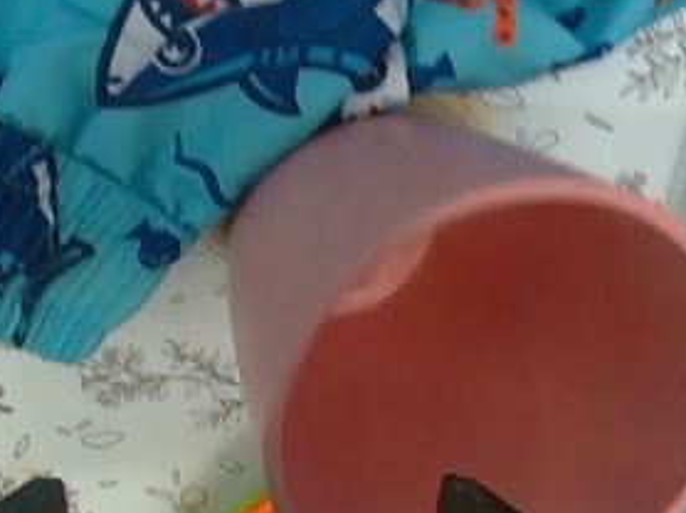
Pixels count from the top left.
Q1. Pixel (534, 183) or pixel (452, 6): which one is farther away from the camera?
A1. Of the pair pixel (534, 183) and pixel (452, 6), the one farther out is pixel (452, 6).

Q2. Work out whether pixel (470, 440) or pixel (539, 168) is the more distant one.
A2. Of pixel (470, 440) and pixel (539, 168), the more remote from the camera is pixel (470, 440).

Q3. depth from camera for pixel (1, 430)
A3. From where the picture was taken, pixel (1, 430) is about 242mm away.

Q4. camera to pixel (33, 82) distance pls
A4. The distance between the lens and pixel (33, 82) is 193mm.

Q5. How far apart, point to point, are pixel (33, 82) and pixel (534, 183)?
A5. Taking depth into account, pixel (33, 82) and pixel (534, 183) are 106mm apart.

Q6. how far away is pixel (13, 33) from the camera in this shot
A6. Looking through the camera, pixel (13, 33) is about 193mm away.

